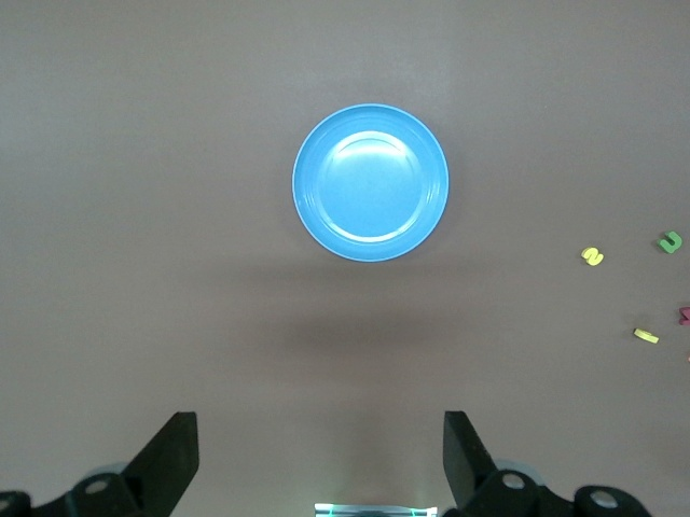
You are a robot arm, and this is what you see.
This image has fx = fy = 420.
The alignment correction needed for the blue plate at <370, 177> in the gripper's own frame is 3.8 centimetres right and 14.0 centimetres up.
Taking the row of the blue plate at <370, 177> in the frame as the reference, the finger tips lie below it.
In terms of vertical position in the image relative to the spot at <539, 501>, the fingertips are further up.
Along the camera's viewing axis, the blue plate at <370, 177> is 54.4 centimetres out.
